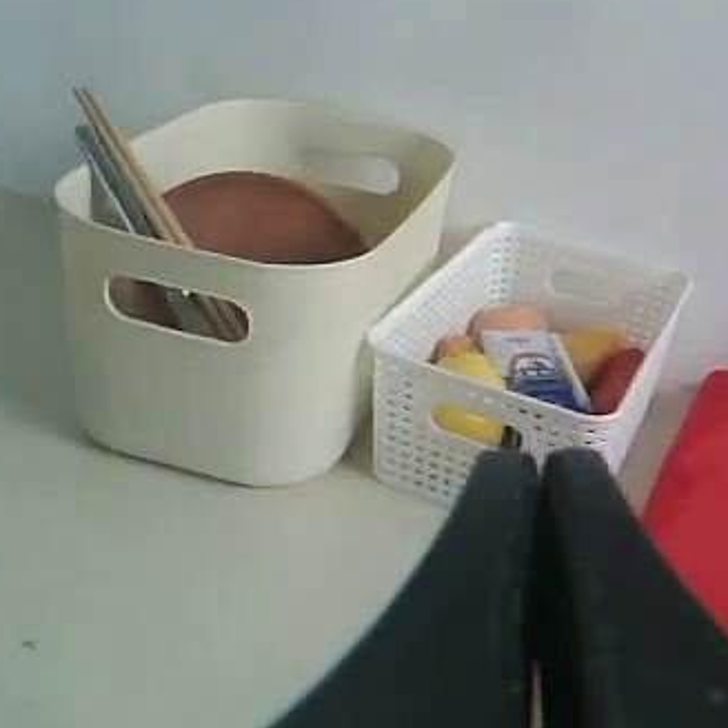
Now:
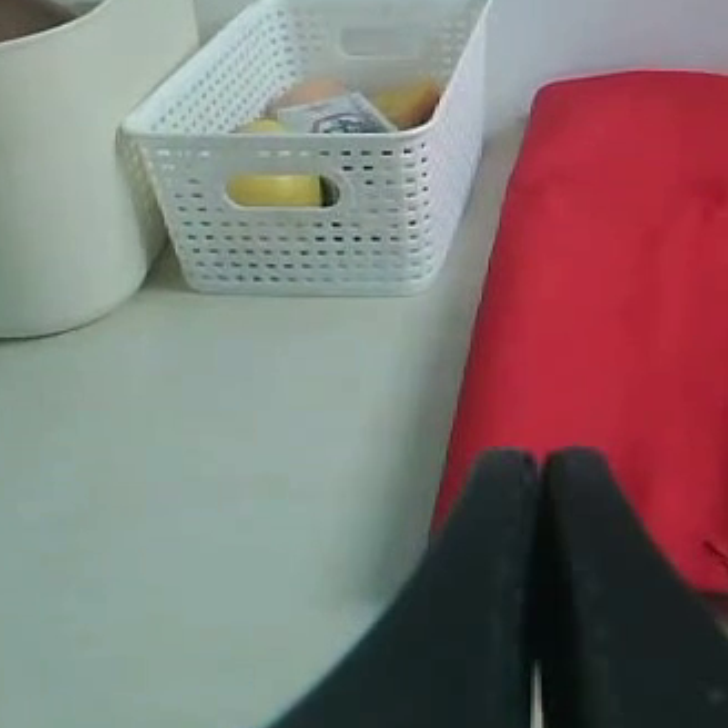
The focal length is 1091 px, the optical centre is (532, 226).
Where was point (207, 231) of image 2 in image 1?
[405, 438]
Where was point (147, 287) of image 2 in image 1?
[341, 464]
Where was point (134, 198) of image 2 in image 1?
[356, 392]
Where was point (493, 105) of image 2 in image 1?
[667, 367]
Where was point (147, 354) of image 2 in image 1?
[326, 533]
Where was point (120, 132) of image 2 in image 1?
[364, 342]
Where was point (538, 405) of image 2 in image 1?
hidden
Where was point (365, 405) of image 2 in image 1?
hidden
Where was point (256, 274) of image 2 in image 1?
[432, 484]
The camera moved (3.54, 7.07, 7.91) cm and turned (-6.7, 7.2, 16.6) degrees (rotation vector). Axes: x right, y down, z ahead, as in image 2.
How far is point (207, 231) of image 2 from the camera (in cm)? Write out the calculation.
Same point in image 1: (405, 438)
Lens distortion: small
Without the rotation = (405, 438) rotated by (6.7, -7.2, -16.6) degrees = (317, 359)
Parallax in y = 359 - 231 = 128 px
Pixels from centre = 359 - 226 = 133 px
Depth = (focal length * move down - pixels from centre * move ahead) / parallax = (1091 * 7.07 - 133 * 7.91) / 128 = (7713.37 - 1052.03) / 128 = 6661.34 / 128 = 52.0 cm
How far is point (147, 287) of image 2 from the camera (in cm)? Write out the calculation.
Same point in image 1: (341, 464)
Lens distortion: small
Without the rotation = (341, 464) rotated by (6.7, -7.2, -16.6) degrees = (262, 403)
Parallax in y = 403 - 287 = 116 px
Pixels from centre = 403 - 226 = 177 px
Depth = (focal length * move down - pixels from centre * move ahead) / parallax = (1091 * 7.07 - 177 * 7.91) / 116 = (7713.37 - 1400.07) / 116 = 6313.3 / 116 = 54.4 cm
